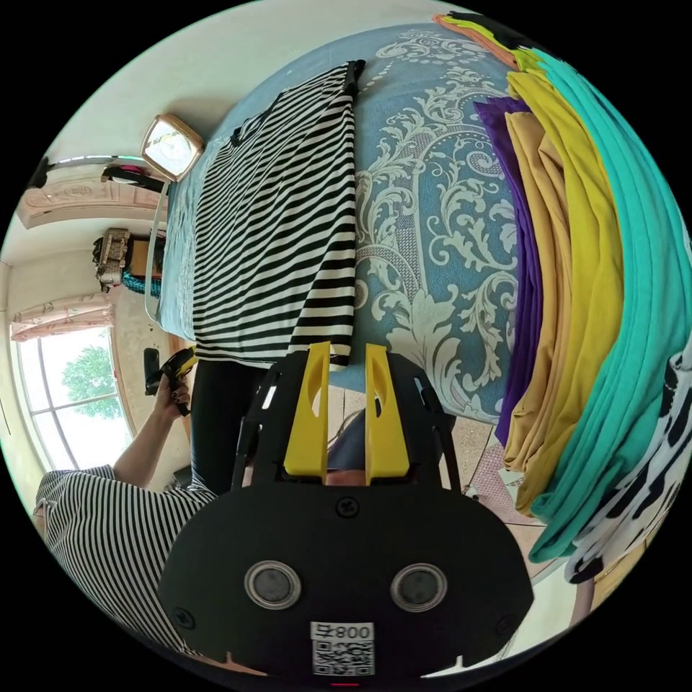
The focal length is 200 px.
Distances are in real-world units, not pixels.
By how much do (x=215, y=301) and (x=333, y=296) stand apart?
0.292 meters

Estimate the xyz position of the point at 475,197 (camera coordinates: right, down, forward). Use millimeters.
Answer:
(109, -131, 124)

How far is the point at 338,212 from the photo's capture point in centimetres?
18.8

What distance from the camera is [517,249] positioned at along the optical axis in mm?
113

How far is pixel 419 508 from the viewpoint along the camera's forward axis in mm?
43

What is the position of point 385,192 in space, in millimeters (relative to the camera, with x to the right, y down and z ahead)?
(37, -159, 165)

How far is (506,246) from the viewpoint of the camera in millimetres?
119

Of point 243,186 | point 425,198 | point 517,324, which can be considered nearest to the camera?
point 517,324

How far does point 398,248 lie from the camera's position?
0.167 metres

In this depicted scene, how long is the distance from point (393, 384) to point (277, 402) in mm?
51

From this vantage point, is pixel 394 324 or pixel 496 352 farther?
pixel 394 324

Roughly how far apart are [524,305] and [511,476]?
2.625 ft

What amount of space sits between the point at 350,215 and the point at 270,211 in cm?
15.0

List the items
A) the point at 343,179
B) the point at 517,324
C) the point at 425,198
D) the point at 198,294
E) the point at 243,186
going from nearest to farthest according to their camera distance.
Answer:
the point at 517,324, the point at 425,198, the point at 343,179, the point at 243,186, the point at 198,294

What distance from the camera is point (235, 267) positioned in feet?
0.985

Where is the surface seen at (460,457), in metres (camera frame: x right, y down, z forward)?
(0.430, 0.409, 0.640)

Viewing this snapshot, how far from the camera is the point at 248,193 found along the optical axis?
272mm

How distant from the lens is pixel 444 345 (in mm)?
153

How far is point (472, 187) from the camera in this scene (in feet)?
0.402

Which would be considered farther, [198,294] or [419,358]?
[198,294]

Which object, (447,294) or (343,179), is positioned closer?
(447,294)

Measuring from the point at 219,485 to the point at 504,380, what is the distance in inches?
20.39

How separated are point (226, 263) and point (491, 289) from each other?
1.325ft
